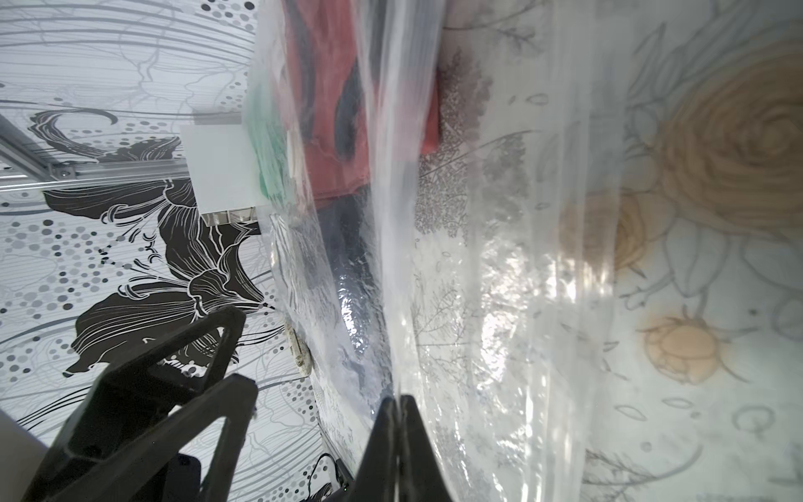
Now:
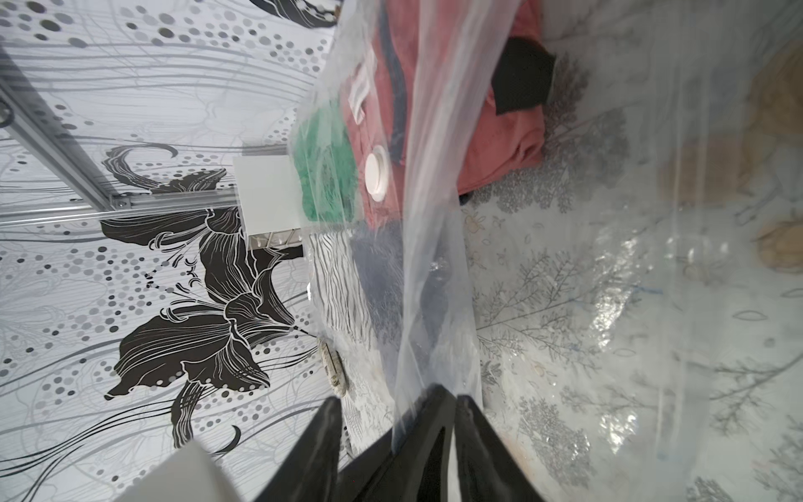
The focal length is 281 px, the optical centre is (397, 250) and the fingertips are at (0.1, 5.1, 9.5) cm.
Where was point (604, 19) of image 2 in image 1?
[507, 9]
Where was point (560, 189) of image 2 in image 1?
[464, 219]
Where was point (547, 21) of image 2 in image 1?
[454, 7]
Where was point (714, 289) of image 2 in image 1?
[600, 372]
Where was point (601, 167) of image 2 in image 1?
[501, 202]
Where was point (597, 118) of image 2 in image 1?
[498, 141]
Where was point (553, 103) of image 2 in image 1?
[457, 114]
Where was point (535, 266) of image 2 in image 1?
[444, 297]
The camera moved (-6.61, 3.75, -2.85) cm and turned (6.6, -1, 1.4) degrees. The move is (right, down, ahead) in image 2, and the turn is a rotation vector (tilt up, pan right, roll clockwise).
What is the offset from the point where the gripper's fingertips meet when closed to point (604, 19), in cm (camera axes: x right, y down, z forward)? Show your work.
Same point in image 1: (507, 9)
Lens distortion: small
Without the rotation = (507, 9) rotated by (-6.6, 1, -1.4) degrees = (498, 57)
Parallax in x = 498 − 604 = -106 px
Pixels from centre = 498 − 397 = 101 px
Depth = (focal length × move right − pixels from centre × move ahead) ÷ parallax = (281 × (-6.61) − 101 × (-2.85)) ÷ (-106) = (-1857.41 − (-287.85)) ÷ (-106) = -1569.56 ÷ (-106) = 14.8 cm
Right of the camera ≈ 11.0 cm
Down from the camera ≈ -11.4 cm
Offset = (right, down, depth) − fingertips = (11.0, -11.4, 14.8) − (0.1, 5.1, 9.5) = (10.9, -16.5, 5.3) cm
Between the fingers? no
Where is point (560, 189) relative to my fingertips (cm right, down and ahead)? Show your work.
Same point in image 1: (464, 219)
Lens distortion: small
Without the rotation = (464, 219) rotated by (-6.6, 1, -1.4) degrees = (468, 250)
Parallax in x = 468 − 560 = -92 px
Pixels from centre = 468 − 397 = 71 px
Depth = (focal length × move right − pixels from centre × move ahead) ÷ parallax = (281 × (-6.61) − 71 × (-2.85)) ÷ (-92) = (-1857.41 − (-202.35)) ÷ (-92) = -1655.06 ÷ (-92) = 18.0 cm
Right of the camera ≈ 10.4 cm
Down from the camera ≈ -3.7 cm
Offset = (right, down, depth) − fingertips = (10.4, -3.7, 18.0) − (0.1, 5.1, 9.5) = (10.3, -8.8, 8.5) cm
Between the fingers? no
